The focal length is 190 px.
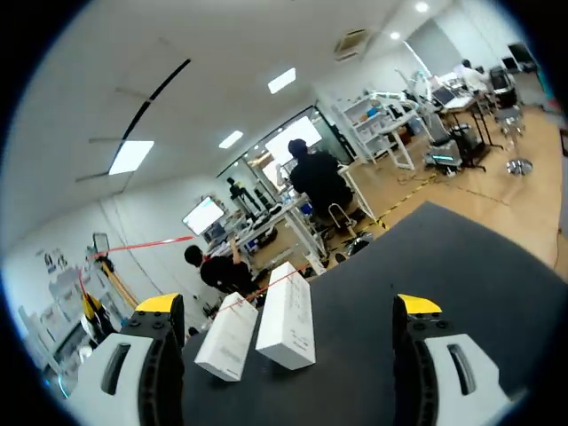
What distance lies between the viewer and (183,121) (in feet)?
7.245

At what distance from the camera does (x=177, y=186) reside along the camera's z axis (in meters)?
3.860

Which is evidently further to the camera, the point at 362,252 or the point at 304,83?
the point at 304,83

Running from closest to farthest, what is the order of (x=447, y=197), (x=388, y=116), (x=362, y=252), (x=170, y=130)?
(x=362, y=252) < (x=447, y=197) < (x=170, y=130) < (x=388, y=116)

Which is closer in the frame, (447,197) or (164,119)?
(447,197)

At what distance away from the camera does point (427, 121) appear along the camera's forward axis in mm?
1730

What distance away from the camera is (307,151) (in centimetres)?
165.7

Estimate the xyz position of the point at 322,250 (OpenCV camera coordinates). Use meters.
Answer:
(0.398, 0.395, 2.166)

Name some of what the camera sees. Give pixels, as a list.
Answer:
- red tape [266, 288]

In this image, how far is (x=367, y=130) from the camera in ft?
12.586

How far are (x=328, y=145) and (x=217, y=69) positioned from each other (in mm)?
4300

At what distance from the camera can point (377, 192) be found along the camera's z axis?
2.659 meters

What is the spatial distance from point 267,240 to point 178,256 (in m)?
2.062

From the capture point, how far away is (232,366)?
35.4 cm

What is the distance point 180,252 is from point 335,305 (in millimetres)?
3320

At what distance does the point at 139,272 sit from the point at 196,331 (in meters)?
1.196

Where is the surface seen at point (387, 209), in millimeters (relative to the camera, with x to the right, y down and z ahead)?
(1218, -102, 2089)

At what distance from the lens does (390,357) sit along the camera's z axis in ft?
0.692
